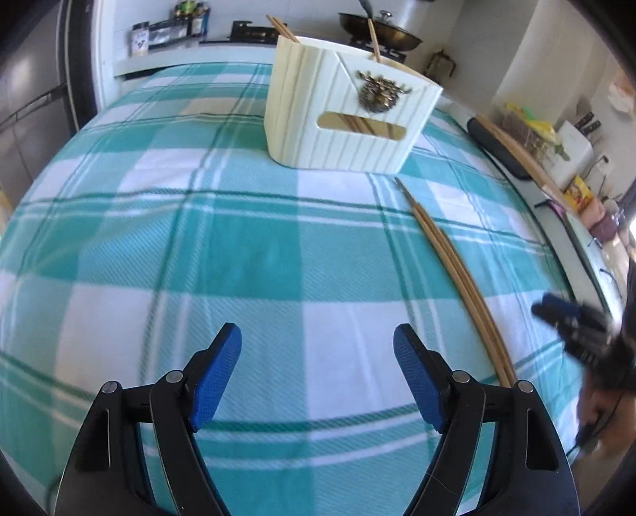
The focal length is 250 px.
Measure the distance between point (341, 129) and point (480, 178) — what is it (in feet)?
1.088

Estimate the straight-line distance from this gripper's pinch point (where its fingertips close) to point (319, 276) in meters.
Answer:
0.049

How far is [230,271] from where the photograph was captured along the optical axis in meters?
0.158

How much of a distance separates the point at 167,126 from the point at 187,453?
34.4 centimetres

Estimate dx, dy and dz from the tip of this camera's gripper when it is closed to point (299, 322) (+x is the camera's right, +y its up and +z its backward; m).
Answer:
(-0.010, -0.002, -0.020)

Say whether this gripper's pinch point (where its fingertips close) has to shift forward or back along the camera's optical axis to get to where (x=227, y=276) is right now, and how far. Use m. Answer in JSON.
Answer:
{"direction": "forward", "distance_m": 0.025}

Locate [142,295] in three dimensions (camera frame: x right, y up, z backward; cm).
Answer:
(-11.3, -2.1, -13.1)

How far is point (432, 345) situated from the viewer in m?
0.159

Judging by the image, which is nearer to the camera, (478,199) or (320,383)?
(320,383)

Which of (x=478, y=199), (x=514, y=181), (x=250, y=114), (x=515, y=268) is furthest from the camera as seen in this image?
(x=514, y=181)

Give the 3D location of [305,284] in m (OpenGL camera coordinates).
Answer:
(-0.007, -0.015, -0.166)

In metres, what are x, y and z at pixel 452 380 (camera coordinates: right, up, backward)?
(0.048, -0.041, -0.068)

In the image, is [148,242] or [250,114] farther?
[250,114]

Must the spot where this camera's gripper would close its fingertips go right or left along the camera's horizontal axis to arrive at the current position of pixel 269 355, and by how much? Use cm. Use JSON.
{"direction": "left", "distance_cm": 2.6}

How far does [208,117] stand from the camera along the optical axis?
0.269m

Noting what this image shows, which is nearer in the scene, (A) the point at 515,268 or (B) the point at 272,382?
(B) the point at 272,382

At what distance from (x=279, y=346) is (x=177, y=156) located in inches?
8.51

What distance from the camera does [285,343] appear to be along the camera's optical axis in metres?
0.141

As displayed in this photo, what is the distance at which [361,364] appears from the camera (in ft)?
0.468

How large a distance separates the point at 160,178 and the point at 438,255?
0.900 ft

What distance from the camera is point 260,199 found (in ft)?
0.659

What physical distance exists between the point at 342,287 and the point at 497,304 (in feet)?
0.573

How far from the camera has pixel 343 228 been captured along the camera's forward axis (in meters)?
0.203

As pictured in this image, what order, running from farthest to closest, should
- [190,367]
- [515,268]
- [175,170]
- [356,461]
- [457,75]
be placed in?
1. [457,75]
2. [515,268]
3. [175,170]
4. [356,461]
5. [190,367]

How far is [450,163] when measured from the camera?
35.4cm

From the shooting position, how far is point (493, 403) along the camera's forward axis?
0.186 feet

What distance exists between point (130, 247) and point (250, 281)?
0.327 ft
